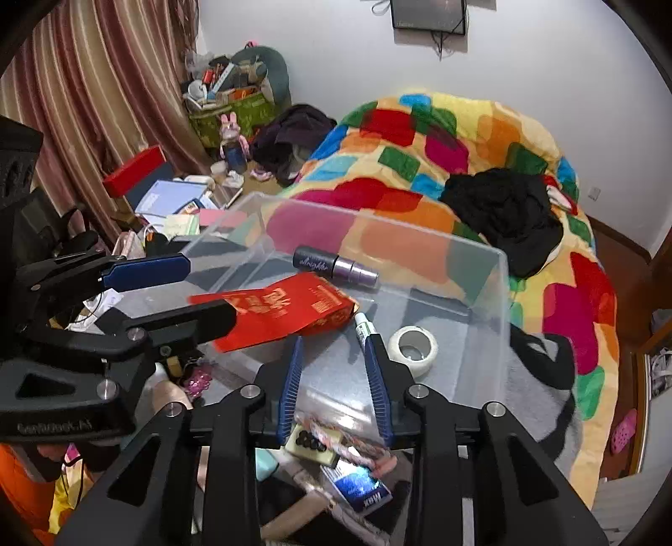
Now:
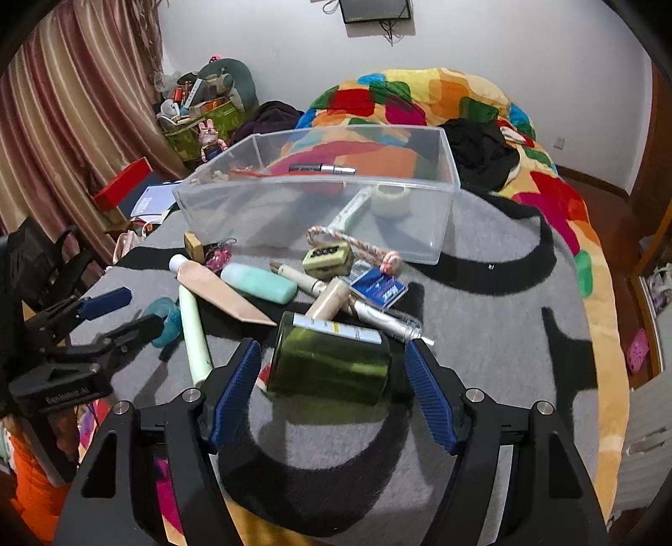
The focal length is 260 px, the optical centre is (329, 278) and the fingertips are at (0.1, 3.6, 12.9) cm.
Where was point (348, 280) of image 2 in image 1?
[333, 475]
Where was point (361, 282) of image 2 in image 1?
[345, 481]
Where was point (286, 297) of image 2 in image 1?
[264, 475]
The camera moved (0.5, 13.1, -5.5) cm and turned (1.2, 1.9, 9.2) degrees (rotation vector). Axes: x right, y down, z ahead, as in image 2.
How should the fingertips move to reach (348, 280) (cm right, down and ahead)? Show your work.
Same point in image 1: (333, 475)
Lens distortion: too large to triangulate
Depth ≈ 19.0 cm
Right of the camera = (x - centre x) × depth / focal length = (348 - 329) × 19.0 / 260 = 1.4 cm
Down from the camera = (y - centre y) × depth / focal length = (280 - 278) × 19.0 / 260 = 0.1 cm
Offset = (right, down, depth) - fingertips = (1.4, 0.1, 19.0) - (0.1, 3.6, 12.9) = (1.3, -3.5, 6.1) cm
If I closed now, would that point be between the fingertips? no
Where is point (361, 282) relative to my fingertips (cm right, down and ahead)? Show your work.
Same point in image 1: (345, 481)
Lens distortion: too large to triangulate
Depth ≈ 18.7 cm
Right of the camera = (x - centre x) × depth / focal length = (361 - 329) × 18.7 / 260 = 2.3 cm
Down from the camera = (y - centre y) × depth / focal length = (282 - 278) × 18.7 / 260 = 0.3 cm
Offset = (right, down, depth) - fingertips = (2.3, 0.3, 18.7) - (0.1, 3.6, 12.9) = (2.2, -3.3, 5.8) cm
If I closed now, would that point be between the fingertips? no
